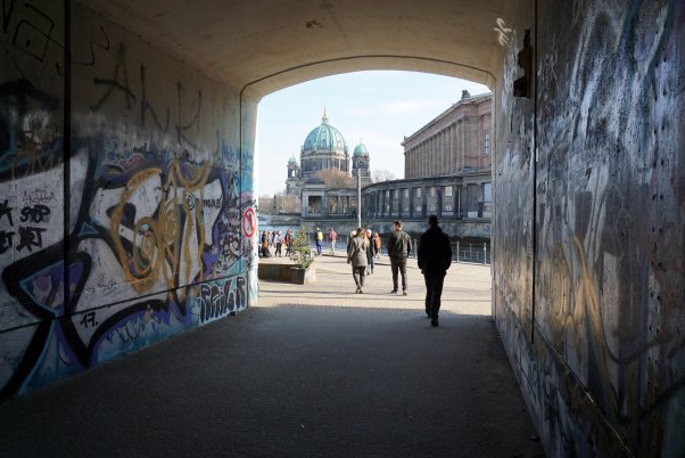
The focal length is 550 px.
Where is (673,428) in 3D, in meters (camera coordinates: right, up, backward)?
(1.09, -0.66, -1.79)

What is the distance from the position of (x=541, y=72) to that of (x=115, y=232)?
507 centimetres

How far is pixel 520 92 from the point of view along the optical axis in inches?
208

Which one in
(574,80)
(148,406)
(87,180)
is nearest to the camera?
(574,80)

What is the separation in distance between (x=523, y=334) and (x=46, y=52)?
5551 millimetres

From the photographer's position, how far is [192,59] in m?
8.25

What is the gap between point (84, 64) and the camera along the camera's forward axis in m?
6.05

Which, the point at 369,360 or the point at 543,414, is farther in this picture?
the point at 369,360

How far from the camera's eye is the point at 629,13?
228cm

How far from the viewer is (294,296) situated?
12.7 meters

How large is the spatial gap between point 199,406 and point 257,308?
585 centimetres

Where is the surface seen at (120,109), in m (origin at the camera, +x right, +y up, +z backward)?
(-2.72, 1.45, -6.67)

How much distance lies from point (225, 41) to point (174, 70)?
2.79 ft

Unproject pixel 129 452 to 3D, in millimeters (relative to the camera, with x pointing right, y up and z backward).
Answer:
(-1574, -1650, -4044)

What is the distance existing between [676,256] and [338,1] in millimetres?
6250

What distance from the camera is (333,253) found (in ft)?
94.0

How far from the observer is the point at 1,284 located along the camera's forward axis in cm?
499

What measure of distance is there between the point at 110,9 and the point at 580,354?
239 inches

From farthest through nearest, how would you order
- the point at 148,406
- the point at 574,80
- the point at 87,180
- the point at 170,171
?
1. the point at 170,171
2. the point at 87,180
3. the point at 148,406
4. the point at 574,80

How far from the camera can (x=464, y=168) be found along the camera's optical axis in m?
66.8

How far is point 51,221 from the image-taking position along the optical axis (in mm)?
5609

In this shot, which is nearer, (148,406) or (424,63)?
(148,406)
